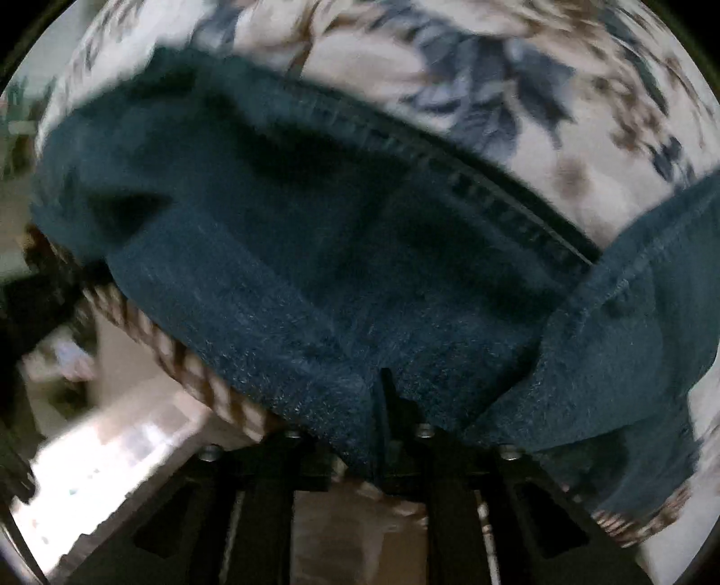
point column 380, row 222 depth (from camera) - 13 cm
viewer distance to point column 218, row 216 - 14 cm
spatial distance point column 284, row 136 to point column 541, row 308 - 17 cm
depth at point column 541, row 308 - 13 cm
